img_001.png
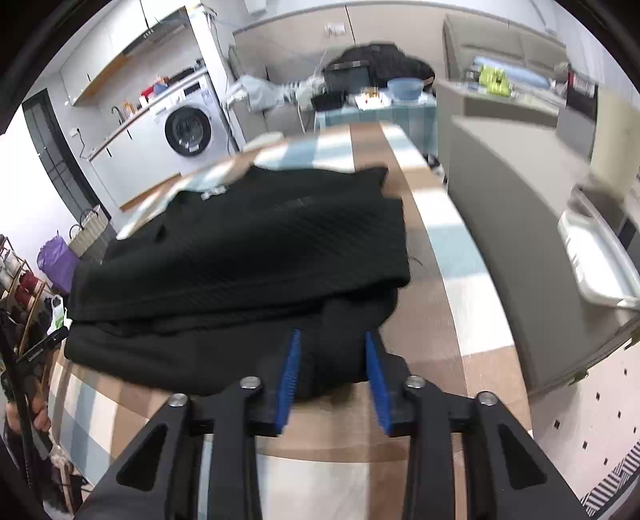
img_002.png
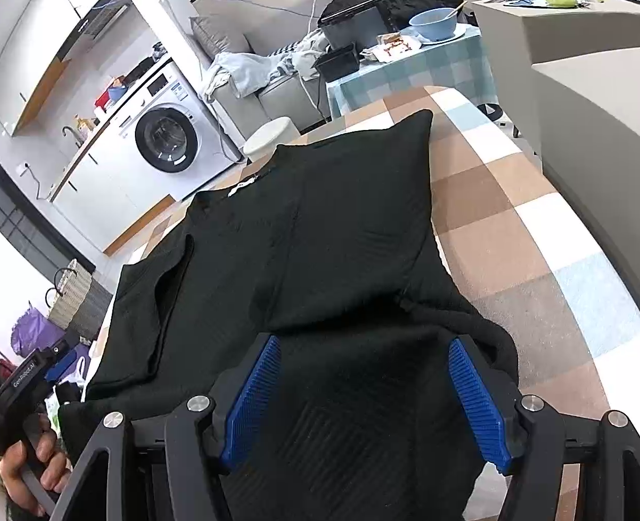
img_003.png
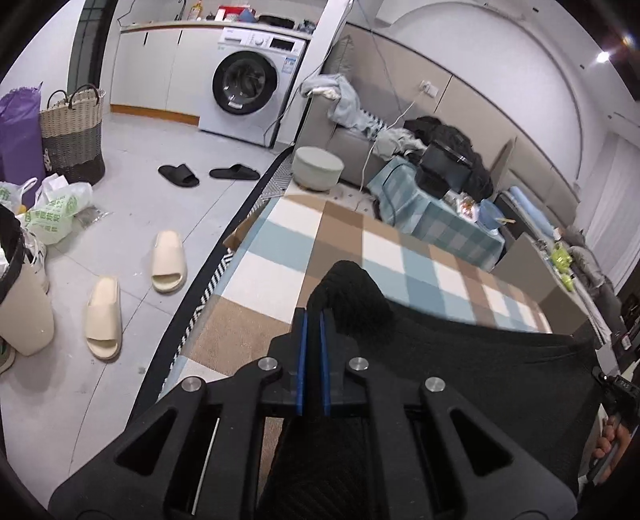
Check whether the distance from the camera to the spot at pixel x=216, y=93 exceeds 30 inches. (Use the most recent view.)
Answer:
yep
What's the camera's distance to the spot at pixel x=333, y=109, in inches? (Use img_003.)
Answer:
50.9 inches
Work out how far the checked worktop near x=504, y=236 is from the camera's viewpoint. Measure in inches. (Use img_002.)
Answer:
7.9 inches
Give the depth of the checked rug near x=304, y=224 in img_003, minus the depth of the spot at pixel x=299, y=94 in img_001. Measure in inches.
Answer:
-38.2 inches
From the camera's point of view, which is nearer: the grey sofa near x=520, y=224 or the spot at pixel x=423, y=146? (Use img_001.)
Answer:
the grey sofa near x=520, y=224
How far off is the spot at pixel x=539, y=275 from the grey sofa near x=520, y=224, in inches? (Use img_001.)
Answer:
2.3 inches
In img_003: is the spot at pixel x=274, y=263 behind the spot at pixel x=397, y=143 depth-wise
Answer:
nope
